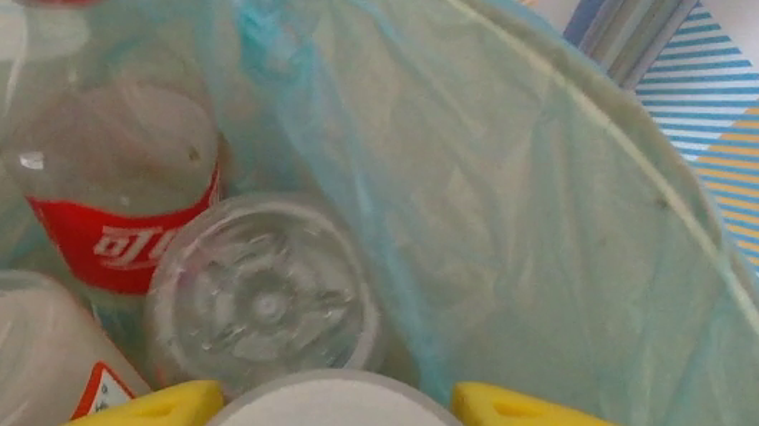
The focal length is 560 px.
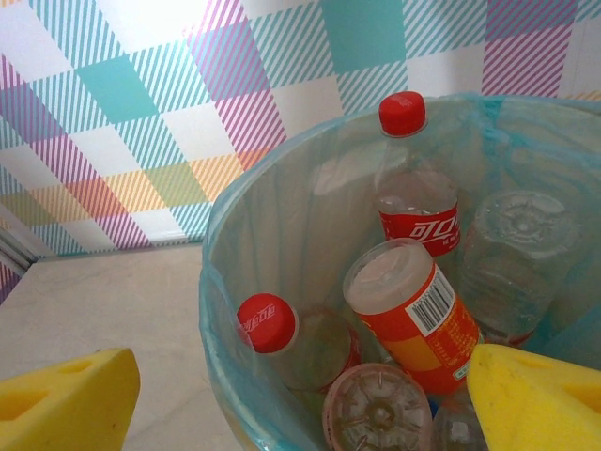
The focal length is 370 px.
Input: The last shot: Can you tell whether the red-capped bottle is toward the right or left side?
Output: right
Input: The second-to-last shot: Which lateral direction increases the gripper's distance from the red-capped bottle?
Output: right
